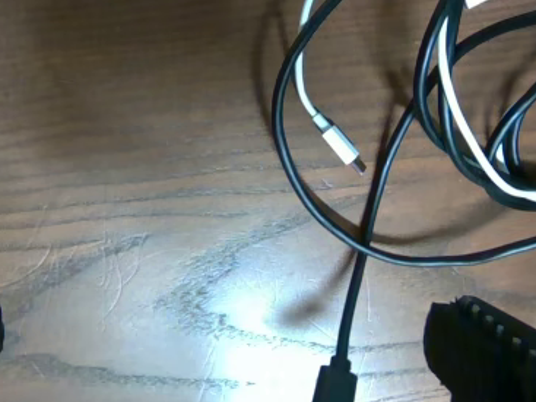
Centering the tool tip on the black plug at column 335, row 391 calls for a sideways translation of 50 millimetres to the right.
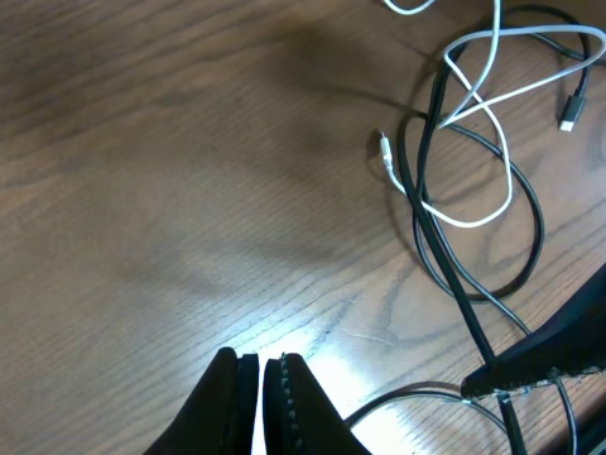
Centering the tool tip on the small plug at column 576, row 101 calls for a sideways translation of 254 millimetres to the right.
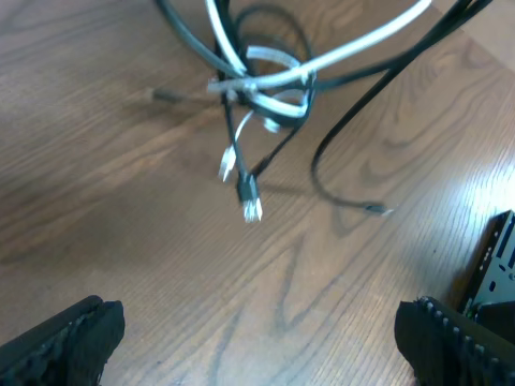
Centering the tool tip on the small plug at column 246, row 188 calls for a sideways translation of 19 millimetres to the left.
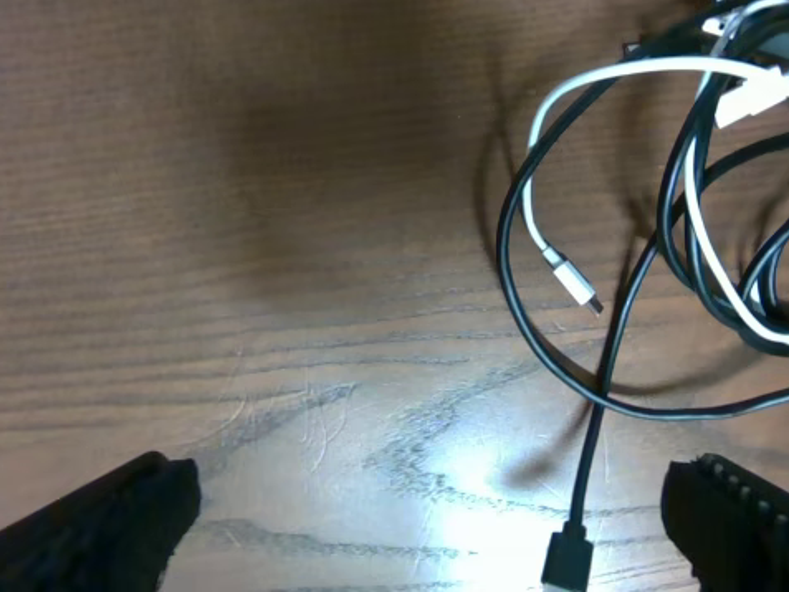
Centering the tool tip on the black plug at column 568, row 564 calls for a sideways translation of 52 millimetres to the right.
